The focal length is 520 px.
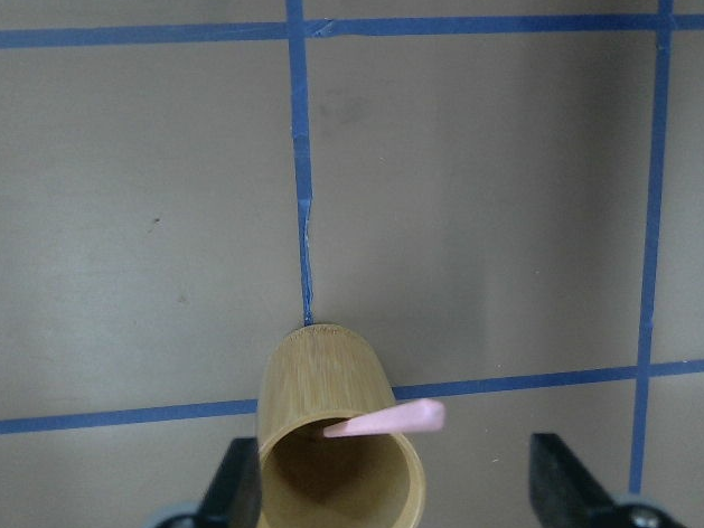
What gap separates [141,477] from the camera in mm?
357

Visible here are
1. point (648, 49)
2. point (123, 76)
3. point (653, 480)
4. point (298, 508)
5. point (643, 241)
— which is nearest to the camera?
point (298, 508)

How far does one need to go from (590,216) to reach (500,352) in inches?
4.39

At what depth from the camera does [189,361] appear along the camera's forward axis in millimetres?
344

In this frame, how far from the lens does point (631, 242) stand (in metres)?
0.355

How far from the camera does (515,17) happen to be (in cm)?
32.0

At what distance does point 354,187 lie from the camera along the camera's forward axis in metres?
0.332

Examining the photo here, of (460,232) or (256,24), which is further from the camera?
(460,232)

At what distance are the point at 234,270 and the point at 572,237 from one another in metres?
0.228

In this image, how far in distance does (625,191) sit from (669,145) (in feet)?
0.139

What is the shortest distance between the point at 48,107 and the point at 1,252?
9.4cm

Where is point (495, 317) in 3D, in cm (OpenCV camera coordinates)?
(9.9, 3.7, 35.7)

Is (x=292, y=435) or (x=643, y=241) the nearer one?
(x=292, y=435)

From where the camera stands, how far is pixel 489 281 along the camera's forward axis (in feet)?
1.154

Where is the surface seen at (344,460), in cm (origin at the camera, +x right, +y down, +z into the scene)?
(-0.5, 11.6, 30.6)

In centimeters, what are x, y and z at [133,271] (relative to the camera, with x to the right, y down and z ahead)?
(-13.8, 0.5, 33.0)

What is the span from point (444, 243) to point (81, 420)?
0.883 ft

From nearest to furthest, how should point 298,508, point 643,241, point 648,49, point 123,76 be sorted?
point 298,508, point 123,76, point 648,49, point 643,241

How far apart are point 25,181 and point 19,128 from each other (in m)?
0.032

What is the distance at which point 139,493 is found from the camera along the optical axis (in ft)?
1.178

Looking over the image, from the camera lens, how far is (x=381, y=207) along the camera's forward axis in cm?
33.6

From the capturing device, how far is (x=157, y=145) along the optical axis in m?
0.316

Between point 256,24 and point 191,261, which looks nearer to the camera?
point 256,24
